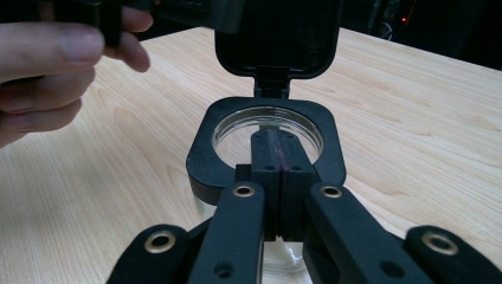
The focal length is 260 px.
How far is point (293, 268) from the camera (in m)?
0.162
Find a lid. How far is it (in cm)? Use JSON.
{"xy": [281, 49], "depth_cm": 15.4}
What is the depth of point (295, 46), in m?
0.154
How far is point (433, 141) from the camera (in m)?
0.255
